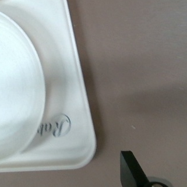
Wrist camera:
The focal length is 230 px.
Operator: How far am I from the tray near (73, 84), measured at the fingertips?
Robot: around 10.8 cm
